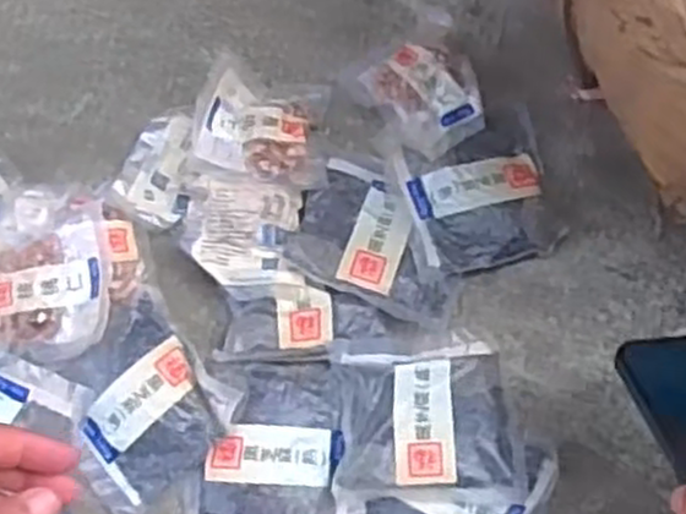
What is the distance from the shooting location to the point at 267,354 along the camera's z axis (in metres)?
0.725

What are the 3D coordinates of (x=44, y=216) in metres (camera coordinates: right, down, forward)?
(-0.249, -0.034, 0.767)

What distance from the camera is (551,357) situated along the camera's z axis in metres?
0.761

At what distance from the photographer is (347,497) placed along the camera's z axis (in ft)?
2.311

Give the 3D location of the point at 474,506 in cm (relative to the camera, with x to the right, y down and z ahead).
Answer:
(9.9, 18.7, 70.3)

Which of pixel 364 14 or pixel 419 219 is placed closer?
pixel 419 219

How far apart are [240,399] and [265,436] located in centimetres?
3.4

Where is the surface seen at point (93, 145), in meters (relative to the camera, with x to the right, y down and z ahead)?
(-0.219, -0.098, 0.809)

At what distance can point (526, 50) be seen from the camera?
2.758ft

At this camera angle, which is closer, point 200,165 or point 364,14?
point 200,165

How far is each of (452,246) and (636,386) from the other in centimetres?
19.6

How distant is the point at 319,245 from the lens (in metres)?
0.757

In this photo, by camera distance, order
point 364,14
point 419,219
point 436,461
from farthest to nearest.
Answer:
point 364,14 > point 419,219 > point 436,461

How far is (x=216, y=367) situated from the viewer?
2.413 ft

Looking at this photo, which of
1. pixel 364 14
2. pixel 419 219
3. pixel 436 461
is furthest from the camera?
pixel 364 14

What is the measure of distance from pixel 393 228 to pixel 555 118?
0.183 meters

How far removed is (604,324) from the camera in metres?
0.771

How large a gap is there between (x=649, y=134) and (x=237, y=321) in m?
0.346

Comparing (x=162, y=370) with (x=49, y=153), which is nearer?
(x=162, y=370)

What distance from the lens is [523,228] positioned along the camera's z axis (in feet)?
2.510

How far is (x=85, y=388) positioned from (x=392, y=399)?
24.3cm

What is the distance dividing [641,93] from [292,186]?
28.1cm

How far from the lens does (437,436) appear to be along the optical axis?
0.699 meters
